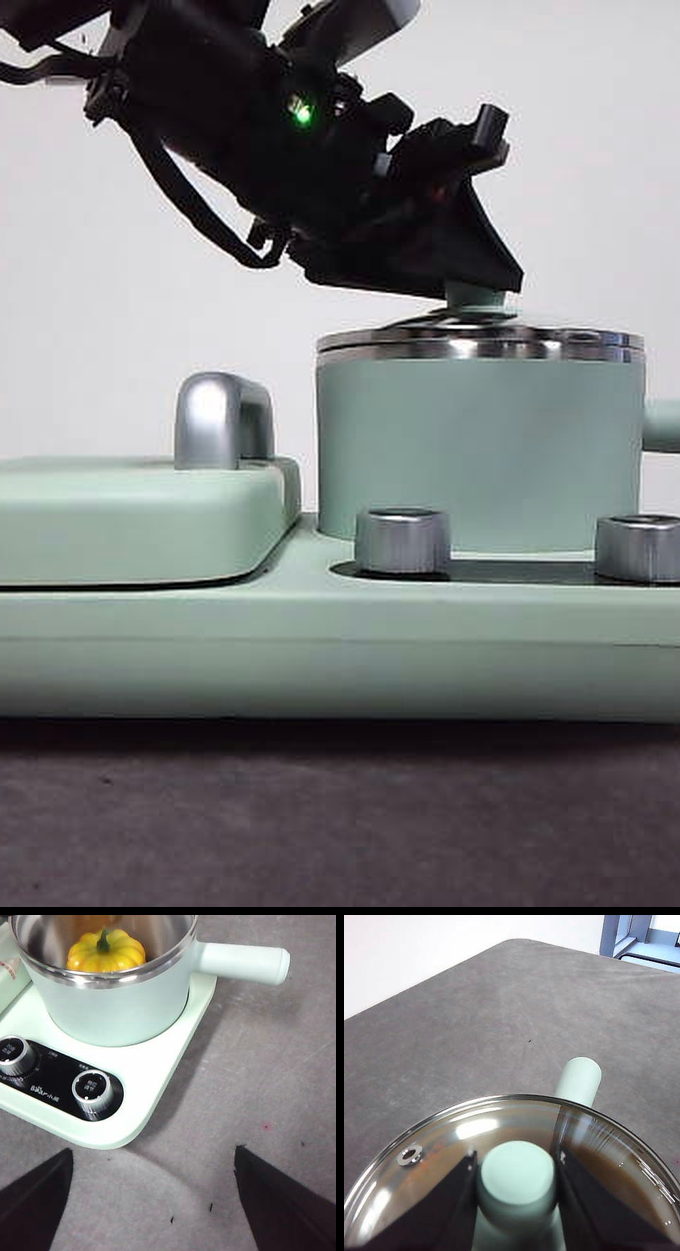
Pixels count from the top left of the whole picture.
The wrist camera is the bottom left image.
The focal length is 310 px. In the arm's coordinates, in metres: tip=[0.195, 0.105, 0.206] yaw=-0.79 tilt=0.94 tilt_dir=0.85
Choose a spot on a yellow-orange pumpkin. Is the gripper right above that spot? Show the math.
Yellow-orange pumpkin: at (106, 951)
Going straight down, the gripper lands at: (169, 1229)
Gap right in the picture: about -0.052 m
Gap up in the picture: about 0.223 m
Picture right, in the arm's axes = (cos(yaw), sin(yaw)) = (cos(-0.79), sin(-0.79)) = (0.704, -0.710)
Picture up, in the arm's axes = (-sin(yaw), cos(yaw)) = (0.710, 0.704)
Move = gap right * picture right + gap up * picture up = -0.052 * (0.704, -0.710) + 0.223 * (0.710, 0.704) = (0.122, 0.194) m
Target = tip + move = (0.195, 0.105) + (0.122, 0.194) = (0.317, 0.299) m
Length of the move = sqrt(0.122^2 + 0.194^2) = 0.229 m
Lined up (within 0.02 m)? 0.229 >= 0.02, so no
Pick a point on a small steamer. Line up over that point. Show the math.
Small steamer: at (127, 998)
Going straight down, the gripper lands at: (169, 1229)
Gap right in the picture: about -0.028 m
Gap up in the picture: about 0.150 m
Picture right, in the arm's axes = (cos(yaw), sin(yaw)) = (cos(-0.79), sin(-0.79)) = (0.704, -0.710)
Picture up, in the arm's axes = (-sin(yaw), cos(yaw)) = (0.710, 0.704)
Move = gap right * picture right + gap up * picture up = -0.028 * (0.704, -0.710) + 0.150 * (0.710, 0.704) = (0.087, 0.125) m
Target = tip + move = (0.195, 0.105) + (0.087, 0.125) = (0.282, 0.230) m
Length of the move = sqrt(0.087^2 + 0.125^2) = 0.152 m
Lined up before the move (within 0.02 m)? 0.152 >= 0.02, so no
